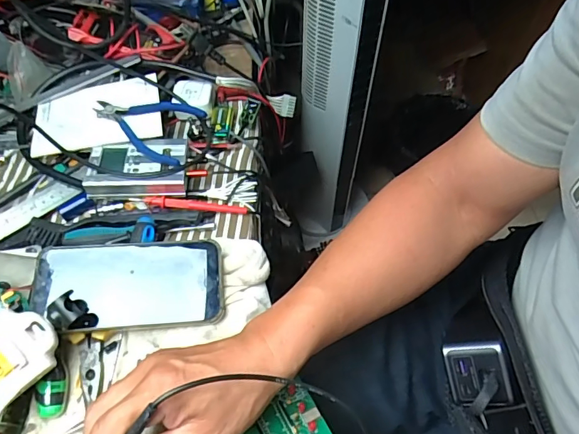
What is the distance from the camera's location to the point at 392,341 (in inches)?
17.56

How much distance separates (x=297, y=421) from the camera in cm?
35.8

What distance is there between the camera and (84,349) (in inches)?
15.49

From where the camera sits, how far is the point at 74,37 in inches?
21.19

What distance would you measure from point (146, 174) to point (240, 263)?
0.14 metres

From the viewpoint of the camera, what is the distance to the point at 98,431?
0.909ft

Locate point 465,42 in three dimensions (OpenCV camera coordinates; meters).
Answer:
(0.553, -0.547, 1.418)

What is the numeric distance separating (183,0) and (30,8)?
181 mm

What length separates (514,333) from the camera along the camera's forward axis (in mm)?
373

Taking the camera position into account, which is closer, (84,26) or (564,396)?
(564,396)

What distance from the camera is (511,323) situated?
1.244ft

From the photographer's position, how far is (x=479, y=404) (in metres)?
0.34

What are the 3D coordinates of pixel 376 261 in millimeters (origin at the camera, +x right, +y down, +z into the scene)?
(70, 36, 364)

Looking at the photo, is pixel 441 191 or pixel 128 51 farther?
pixel 128 51

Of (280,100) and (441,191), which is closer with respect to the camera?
(441,191)

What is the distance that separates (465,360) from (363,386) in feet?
0.36

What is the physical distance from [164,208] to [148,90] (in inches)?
6.10

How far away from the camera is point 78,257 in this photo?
409 mm

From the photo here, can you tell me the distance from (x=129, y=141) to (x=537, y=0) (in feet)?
3.66

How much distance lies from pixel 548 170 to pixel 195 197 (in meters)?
0.34

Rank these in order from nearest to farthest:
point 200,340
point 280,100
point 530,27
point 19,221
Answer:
point 200,340 < point 19,221 < point 280,100 < point 530,27

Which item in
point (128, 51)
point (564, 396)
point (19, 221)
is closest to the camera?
point (564, 396)

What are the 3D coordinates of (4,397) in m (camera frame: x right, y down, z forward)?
(-0.212, 0.134, 0.335)
